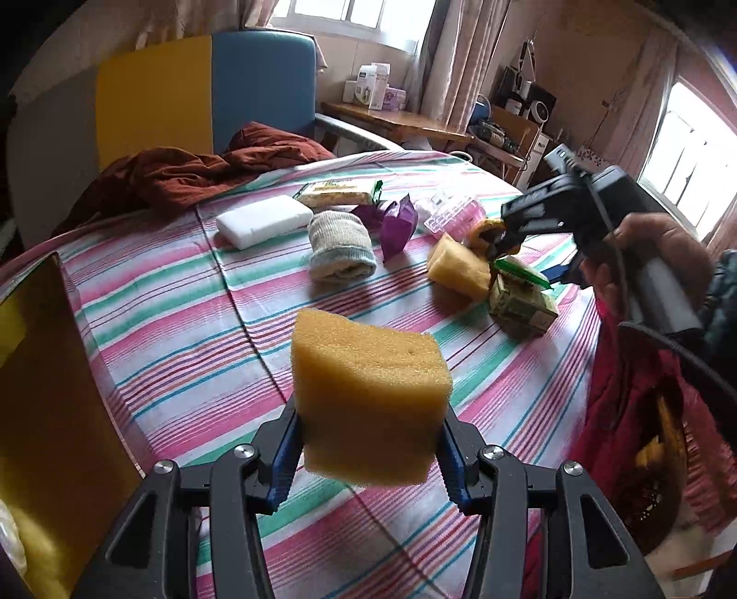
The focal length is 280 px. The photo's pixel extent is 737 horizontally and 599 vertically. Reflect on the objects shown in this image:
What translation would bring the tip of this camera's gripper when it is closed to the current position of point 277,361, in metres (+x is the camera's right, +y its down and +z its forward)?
(-0.060, -0.008, 0.052)

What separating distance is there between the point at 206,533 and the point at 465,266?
275 mm

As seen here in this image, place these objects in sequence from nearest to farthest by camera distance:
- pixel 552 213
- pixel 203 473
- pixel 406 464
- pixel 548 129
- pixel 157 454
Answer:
pixel 203 473
pixel 406 464
pixel 157 454
pixel 552 213
pixel 548 129

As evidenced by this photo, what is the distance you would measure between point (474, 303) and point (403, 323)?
87 millimetres

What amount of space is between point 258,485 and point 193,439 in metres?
0.10

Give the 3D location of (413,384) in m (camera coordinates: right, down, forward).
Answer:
(0.015, 0.019, 0.086)

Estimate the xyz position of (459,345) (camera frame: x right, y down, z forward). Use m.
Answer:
(0.076, 0.019, 0.225)

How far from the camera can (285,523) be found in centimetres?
11.6

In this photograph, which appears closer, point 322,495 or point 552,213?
point 322,495

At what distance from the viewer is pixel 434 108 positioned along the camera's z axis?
1.19 metres

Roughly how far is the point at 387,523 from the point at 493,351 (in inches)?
6.46

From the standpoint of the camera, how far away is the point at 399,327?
0.23 metres

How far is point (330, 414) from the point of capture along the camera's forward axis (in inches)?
3.57

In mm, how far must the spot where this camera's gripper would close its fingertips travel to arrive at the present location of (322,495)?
63

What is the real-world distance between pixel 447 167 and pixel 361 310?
541 millimetres

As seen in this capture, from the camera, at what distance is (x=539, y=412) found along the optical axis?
193mm

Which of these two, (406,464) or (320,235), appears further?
(320,235)

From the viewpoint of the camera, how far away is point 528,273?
0.23 m

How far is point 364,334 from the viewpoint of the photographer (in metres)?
0.10

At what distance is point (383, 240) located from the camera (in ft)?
0.91

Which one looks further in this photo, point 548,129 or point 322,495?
point 548,129

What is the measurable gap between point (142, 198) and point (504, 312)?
44.2 cm

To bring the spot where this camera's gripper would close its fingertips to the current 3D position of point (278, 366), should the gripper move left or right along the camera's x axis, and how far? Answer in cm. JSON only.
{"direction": "left", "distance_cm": 5.8}

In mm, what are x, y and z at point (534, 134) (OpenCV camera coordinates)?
(1229, -1381, 1453)

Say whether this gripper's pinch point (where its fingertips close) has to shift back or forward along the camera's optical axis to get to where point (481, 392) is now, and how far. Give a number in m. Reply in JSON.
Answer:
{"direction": "forward", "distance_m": 0.067}

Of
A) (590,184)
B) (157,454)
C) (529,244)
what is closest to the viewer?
(157,454)

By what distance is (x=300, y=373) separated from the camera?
9.0 centimetres
